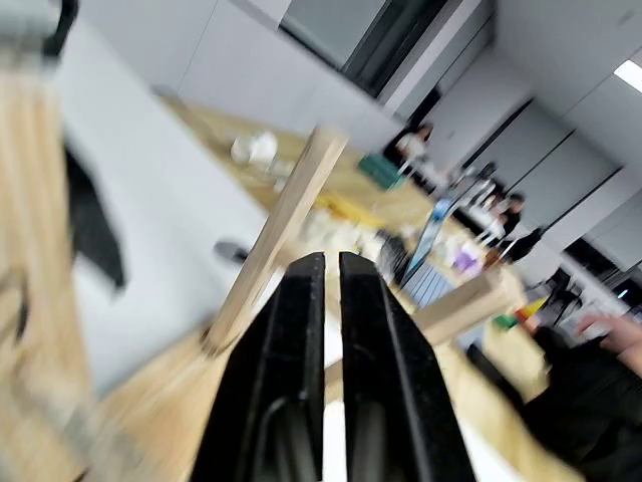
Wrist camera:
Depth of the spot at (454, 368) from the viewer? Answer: About 64.1 cm.
